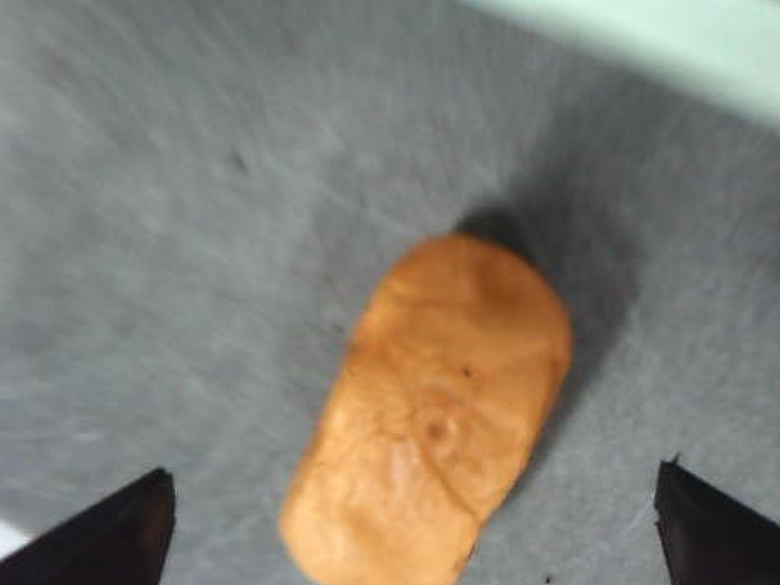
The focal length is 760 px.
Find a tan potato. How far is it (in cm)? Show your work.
Position in the image: (455, 366)
Edges: (336, 384), (523, 466)
Size in the image = √((523 - 336)² + (466 - 384)²) = 204 px
Actual size ≈ 4.6 cm
Distance = focal length × actual size / size in the image = 760 × 4.6 / 204 = 17.1 cm
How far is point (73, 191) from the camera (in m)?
0.236
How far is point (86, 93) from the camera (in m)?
0.231
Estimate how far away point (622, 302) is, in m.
0.201
